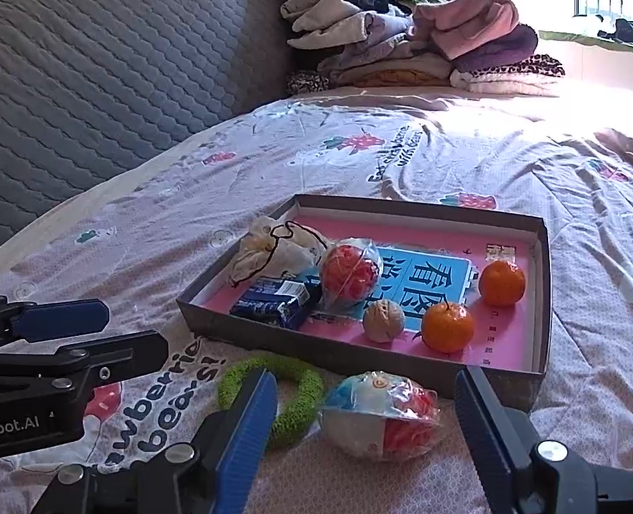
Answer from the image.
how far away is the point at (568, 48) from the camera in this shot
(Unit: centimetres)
It's 196.2 centimetres away.

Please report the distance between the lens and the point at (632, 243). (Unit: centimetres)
Roughly 33.4 centimetres from the viewpoint.

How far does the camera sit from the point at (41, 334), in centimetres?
The depth is 16.6 centimetres.

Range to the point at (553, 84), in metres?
It's roughly 0.990 metres from the lens.

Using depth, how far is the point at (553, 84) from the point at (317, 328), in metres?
roughly 1.172 metres

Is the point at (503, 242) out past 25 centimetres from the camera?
Yep.

